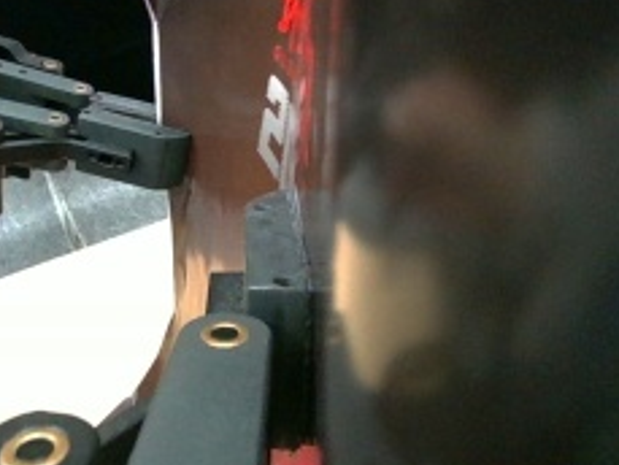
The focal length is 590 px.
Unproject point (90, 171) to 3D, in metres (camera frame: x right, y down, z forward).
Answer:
(-0.082, -0.023, 0.213)

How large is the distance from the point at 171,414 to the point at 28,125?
0.171 meters

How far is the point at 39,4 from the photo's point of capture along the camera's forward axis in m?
1.135

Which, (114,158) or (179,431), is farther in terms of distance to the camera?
(114,158)

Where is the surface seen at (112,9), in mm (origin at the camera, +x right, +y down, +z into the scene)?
(-435, -492, 1235)

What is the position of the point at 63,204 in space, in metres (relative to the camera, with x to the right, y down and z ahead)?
(-0.653, -0.075, 1.500)

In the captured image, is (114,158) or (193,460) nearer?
(193,460)

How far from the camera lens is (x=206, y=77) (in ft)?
0.618

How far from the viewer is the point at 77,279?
0.430 metres

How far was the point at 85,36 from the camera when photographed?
1.236 meters

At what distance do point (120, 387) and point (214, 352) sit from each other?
1.047ft

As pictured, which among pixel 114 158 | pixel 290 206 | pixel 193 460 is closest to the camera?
pixel 193 460

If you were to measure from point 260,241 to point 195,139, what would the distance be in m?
0.122

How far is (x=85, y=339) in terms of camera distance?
1.272 feet

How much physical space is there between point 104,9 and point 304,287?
1323 millimetres

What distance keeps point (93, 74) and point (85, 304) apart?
1.037 m

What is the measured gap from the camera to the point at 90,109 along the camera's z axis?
0.216 m

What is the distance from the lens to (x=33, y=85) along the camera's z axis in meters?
0.216

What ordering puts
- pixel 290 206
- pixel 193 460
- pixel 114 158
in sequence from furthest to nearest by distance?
pixel 114 158
pixel 290 206
pixel 193 460

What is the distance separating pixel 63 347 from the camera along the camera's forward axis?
0.383 m

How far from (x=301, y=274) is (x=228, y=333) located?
0.017m

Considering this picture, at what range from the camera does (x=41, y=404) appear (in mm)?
350
